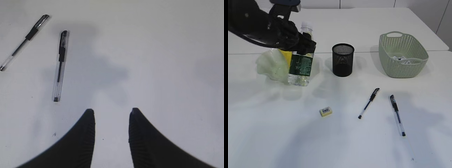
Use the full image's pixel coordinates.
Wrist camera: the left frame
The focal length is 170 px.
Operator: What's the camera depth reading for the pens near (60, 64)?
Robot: 357 millimeters.
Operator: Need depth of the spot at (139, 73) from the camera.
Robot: 363 millimeters.
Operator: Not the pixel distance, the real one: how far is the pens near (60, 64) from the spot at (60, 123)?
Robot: 119 millimeters.
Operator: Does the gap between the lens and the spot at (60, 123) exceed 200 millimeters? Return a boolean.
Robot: True
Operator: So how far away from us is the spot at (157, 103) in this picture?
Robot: 354 millimeters.
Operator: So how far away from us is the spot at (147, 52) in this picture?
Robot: 371 millimeters.
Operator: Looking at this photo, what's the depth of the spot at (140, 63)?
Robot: 367 millimeters.
